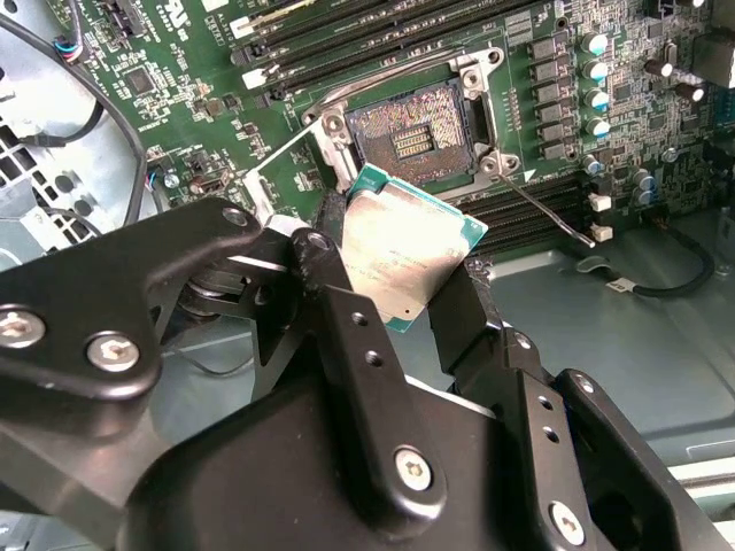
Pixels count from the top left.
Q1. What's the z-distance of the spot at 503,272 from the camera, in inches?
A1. 11.1 in

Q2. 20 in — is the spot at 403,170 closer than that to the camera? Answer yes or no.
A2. yes

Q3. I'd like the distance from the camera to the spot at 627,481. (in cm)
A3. 9.1 cm

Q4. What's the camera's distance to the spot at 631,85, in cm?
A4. 22.2 cm

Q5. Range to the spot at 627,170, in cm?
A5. 24.6 cm

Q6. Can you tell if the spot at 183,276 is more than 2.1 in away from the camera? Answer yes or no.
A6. yes

